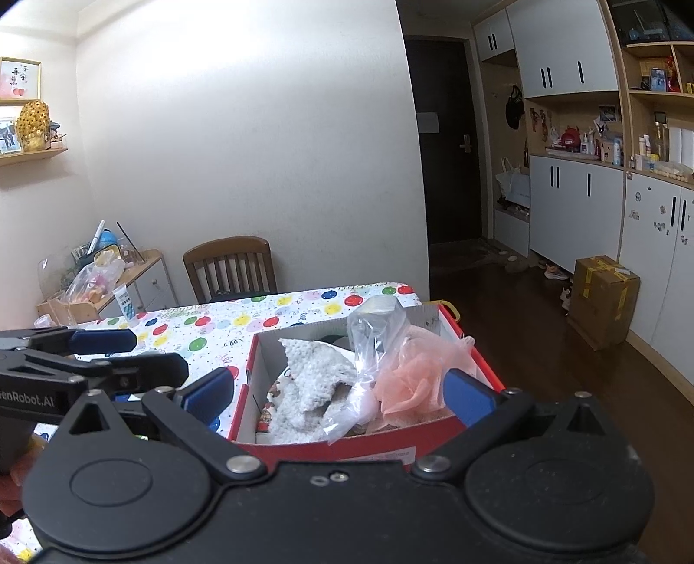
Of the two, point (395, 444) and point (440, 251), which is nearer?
point (395, 444)

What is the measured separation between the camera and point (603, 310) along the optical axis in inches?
50.81

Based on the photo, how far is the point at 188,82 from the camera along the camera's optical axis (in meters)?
1.091

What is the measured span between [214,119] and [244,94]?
0.558 ft

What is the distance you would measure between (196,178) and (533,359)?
6.164ft

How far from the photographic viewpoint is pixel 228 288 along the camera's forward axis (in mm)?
1492

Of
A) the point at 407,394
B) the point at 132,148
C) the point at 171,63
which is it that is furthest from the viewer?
the point at 132,148

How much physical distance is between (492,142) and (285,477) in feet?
10.735

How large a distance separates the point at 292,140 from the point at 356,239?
1.735ft

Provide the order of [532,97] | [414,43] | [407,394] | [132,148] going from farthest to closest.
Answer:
[414,43] > [532,97] > [132,148] > [407,394]

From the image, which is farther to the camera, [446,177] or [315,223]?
[446,177]

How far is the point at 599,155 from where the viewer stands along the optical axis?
1.525 m

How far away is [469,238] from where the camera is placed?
309.7cm

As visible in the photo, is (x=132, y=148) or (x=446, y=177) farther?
(x=446, y=177)

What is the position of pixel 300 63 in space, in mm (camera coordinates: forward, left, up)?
(1110, 170, 988)

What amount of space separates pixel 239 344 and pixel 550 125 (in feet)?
8.879

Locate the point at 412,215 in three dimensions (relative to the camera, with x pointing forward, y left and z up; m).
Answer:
(1.431, -0.332, 0.368)

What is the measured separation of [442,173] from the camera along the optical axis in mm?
2804

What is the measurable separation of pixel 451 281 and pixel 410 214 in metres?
1.145

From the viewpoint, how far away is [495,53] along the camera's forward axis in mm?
1930

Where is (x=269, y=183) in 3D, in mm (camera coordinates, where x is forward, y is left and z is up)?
(1327, 309, 486)

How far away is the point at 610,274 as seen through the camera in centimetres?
126.5

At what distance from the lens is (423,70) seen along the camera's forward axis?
2.386 metres
